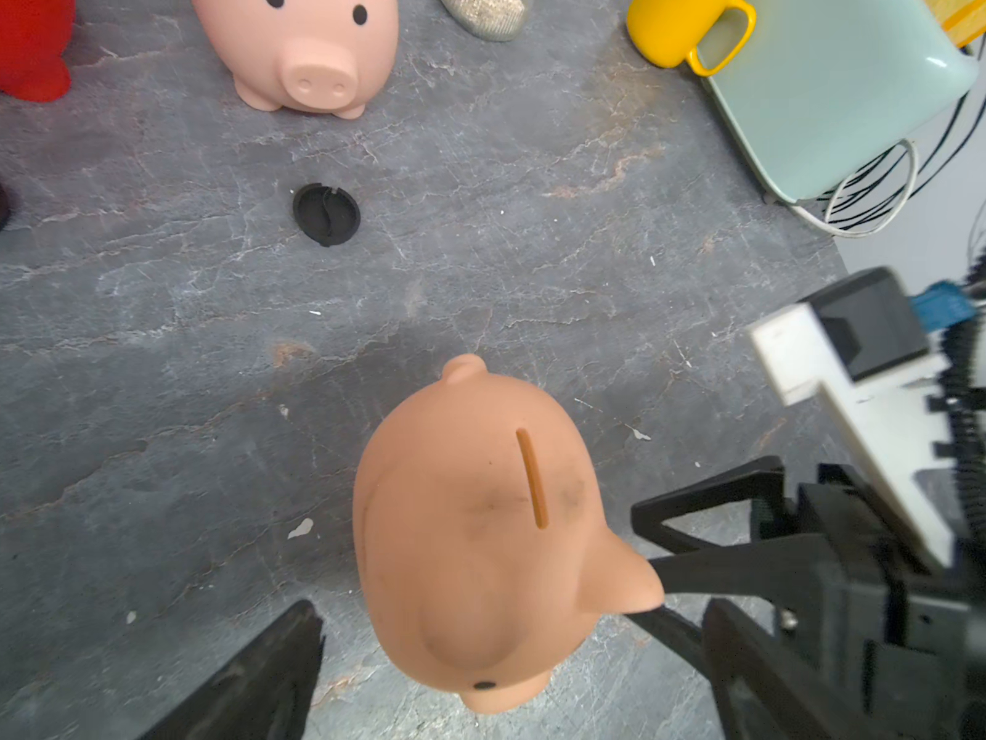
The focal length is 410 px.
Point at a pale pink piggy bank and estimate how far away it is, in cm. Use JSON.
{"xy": [305, 55], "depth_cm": 19.8}
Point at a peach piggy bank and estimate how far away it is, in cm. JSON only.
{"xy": [441, 507], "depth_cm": 12.2}
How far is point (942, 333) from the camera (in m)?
0.147
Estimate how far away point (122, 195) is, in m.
0.204
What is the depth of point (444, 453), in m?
0.127
